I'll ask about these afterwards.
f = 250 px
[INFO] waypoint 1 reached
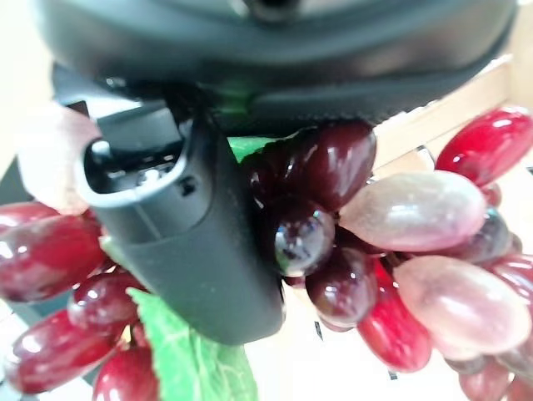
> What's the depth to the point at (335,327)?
Roughly 0.099 m from the viewpoint.
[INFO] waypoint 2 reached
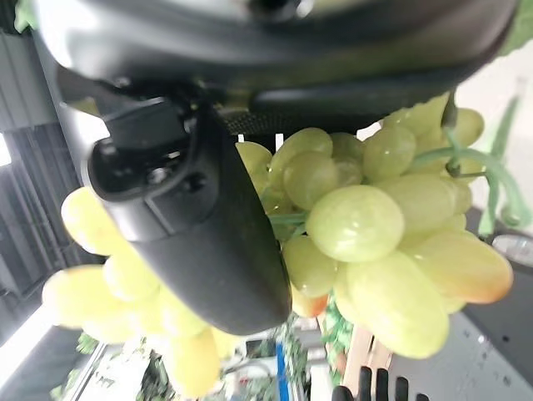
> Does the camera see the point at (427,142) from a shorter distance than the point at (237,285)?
no
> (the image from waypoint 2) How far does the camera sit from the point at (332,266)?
Maybe 0.087 m.
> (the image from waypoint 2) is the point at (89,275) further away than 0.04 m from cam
yes
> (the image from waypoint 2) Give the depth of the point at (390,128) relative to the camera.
Somewhere near 0.091 m.
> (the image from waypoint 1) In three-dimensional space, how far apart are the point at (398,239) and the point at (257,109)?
~0.055 m
